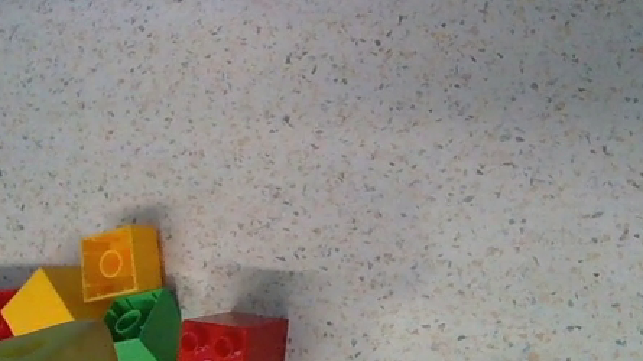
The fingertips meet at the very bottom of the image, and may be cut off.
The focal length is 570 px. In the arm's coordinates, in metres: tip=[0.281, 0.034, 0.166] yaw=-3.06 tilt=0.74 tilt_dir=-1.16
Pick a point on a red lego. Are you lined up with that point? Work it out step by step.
Red lego: pixel (233, 353)
Going straight down, the gripper lands at: (487, 301)
Gap right in the picture ~ -0.098 m
Gap up in the picture ~ -0.019 m
Picture right, in the arm's axes = (cos(yaw), sin(yaw)) = (cos(-3.06), sin(-3.06)) = (-0.997, -0.082)
Picture up, in the arm's axes = (-sin(yaw), cos(yaw)) = (0.082, -0.997)
Move = gap right * picture right + gap up * picture up = -0.098 * (-0.997, -0.082) + (-0.019) * (0.082, -0.997) = (0.096, 0.027) m
New position = tip + move = (0.281, 0.034) + (0.096, 0.027) = (0.377, 0.061) m
Distance to move = sqrt(0.096**2 + 0.027**2) = 0.100 m
Lined up (within 0.02 m)? 0.100 >= 0.02, so no
